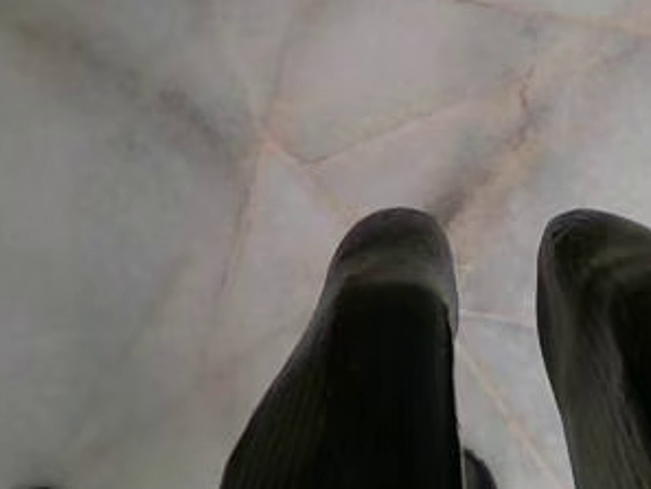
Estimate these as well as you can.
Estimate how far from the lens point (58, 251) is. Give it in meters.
Close to 0.725 meters.
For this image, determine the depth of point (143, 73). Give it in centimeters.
Point (143, 73) sits about 73.6 centimeters away.
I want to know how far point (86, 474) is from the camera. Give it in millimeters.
It's 694 millimeters away.
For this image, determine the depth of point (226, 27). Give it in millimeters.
729 millimeters or so.
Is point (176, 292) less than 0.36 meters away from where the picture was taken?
Nope
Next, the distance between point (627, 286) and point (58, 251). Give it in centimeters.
Somewhere around 69.5 centimeters.
